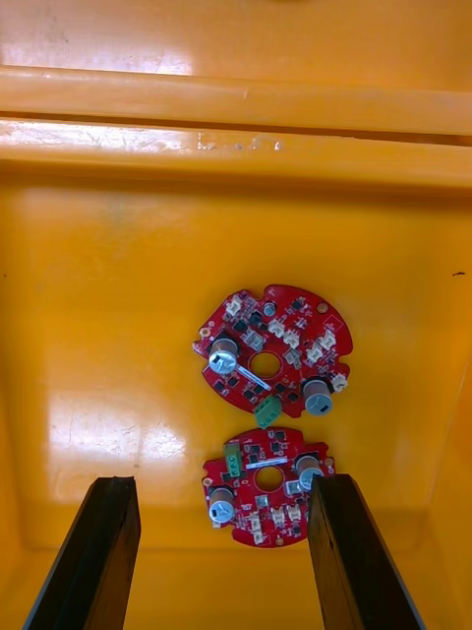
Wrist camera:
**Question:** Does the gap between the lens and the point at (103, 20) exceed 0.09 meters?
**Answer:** Yes

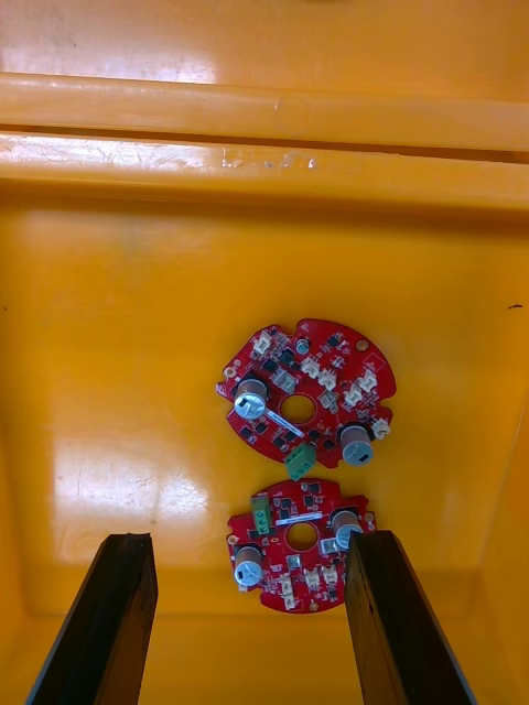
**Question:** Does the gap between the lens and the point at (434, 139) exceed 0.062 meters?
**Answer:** Yes

